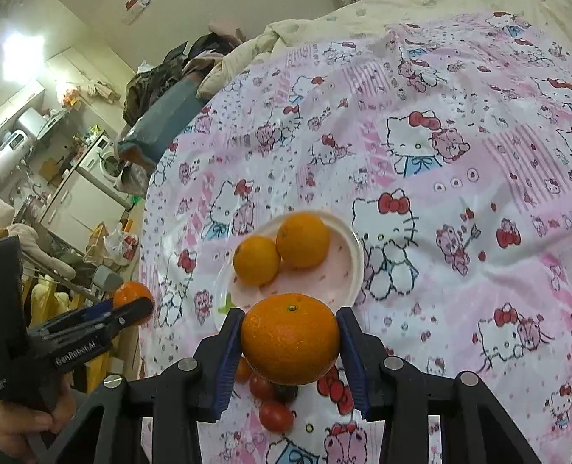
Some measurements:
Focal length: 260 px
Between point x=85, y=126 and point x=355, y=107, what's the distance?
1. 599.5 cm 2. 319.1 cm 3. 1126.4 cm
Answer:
2. 319.1 cm
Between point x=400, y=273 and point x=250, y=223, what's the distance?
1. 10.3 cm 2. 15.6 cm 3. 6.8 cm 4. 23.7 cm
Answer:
4. 23.7 cm
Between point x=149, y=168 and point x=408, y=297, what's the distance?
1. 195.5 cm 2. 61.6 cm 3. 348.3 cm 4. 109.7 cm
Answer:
2. 61.6 cm
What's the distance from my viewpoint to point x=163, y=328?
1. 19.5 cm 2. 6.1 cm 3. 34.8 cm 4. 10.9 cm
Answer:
3. 34.8 cm
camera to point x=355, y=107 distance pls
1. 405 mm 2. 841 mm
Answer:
1. 405 mm
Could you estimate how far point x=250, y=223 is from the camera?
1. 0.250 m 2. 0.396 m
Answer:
2. 0.396 m
